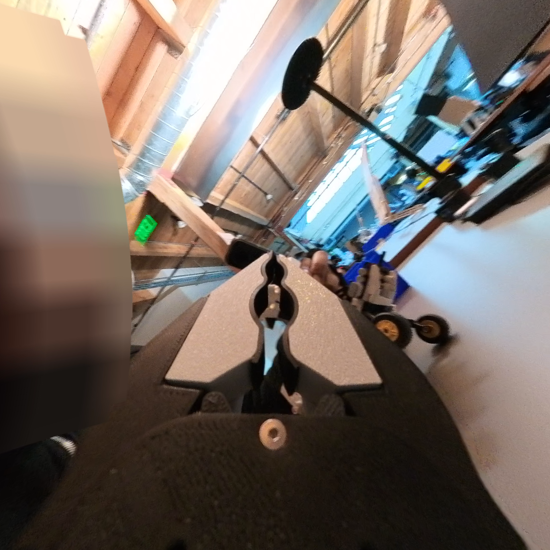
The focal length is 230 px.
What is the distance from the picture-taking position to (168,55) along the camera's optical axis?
224.4cm

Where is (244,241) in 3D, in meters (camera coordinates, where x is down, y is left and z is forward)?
(-0.050, 0.045, 0.340)

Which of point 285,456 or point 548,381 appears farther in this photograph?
point 548,381

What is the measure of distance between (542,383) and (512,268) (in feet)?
0.507

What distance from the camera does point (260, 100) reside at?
2270mm

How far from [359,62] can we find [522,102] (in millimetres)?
4013

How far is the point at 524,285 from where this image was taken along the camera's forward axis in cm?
20.4

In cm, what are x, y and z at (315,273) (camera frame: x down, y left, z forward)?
(-0.1, -4.6, 26.4)

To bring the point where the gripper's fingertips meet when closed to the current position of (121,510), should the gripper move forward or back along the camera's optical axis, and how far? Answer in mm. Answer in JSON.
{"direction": "back", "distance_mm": 113}

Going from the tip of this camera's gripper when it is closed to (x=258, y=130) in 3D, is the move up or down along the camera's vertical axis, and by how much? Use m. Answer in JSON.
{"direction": "up", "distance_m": 2.301}

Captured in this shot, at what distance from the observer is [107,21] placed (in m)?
1.810

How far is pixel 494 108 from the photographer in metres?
1.896

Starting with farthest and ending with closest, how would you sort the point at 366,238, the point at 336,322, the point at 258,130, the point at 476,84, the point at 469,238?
the point at 258,130, the point at 366,238, the point at 469,238, the point at 476,84, the point at 336,322

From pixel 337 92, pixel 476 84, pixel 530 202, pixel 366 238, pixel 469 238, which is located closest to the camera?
pixel 476 84

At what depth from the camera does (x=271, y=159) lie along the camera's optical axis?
14.342 ft

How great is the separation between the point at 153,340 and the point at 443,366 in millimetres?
242

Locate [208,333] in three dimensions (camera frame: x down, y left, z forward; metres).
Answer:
(0.020, 0.023, 0.079)

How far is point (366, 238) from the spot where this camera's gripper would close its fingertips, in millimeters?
2141

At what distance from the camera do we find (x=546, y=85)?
1572 millimetres

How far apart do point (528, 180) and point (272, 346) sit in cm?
486.9

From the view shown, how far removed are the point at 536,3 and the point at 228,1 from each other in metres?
2.328

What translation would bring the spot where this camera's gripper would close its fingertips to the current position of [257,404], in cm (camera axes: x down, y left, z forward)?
(24.1, 3.0, 25.0)

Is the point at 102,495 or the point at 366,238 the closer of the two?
the point at 102,495

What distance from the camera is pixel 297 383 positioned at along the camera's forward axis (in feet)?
0.241

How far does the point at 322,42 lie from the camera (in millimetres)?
3491

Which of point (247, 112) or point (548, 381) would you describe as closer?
point (548, 381)

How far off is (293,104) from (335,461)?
2.078 metres
